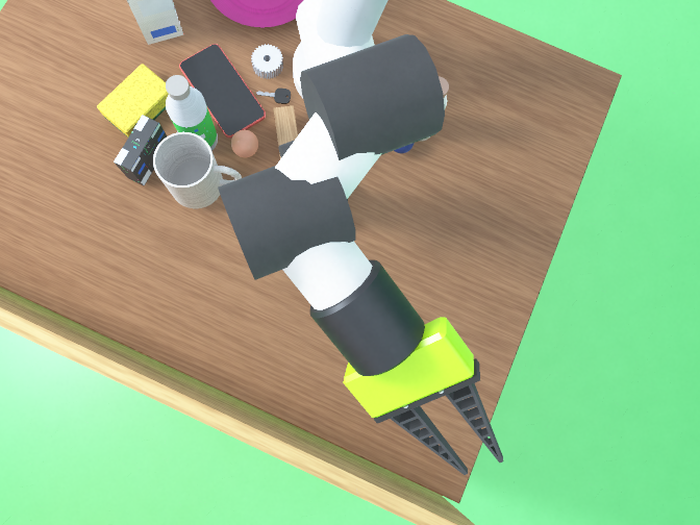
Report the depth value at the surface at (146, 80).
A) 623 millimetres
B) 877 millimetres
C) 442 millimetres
B
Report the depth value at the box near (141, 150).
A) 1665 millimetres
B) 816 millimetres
B
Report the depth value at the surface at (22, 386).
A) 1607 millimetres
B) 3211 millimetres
A
